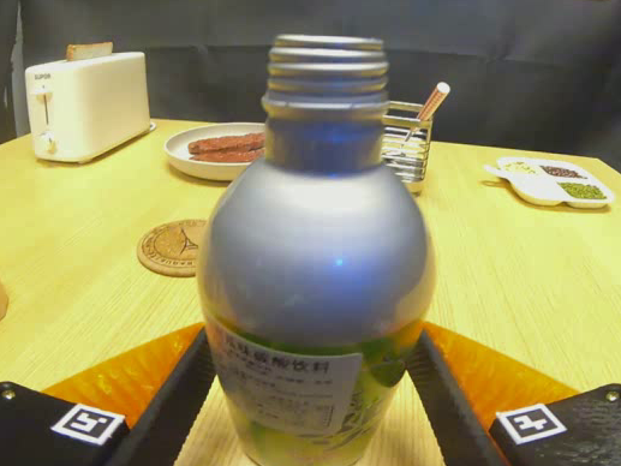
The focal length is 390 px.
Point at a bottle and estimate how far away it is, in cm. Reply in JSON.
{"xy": [317, 272], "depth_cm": 8.0}
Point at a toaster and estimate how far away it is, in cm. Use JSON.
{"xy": [88, 95], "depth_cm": 52.2}
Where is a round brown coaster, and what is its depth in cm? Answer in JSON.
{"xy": [167, 248], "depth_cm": 32.3}
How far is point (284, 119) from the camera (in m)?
0.09
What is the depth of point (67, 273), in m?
0.28
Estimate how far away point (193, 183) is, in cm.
46.9
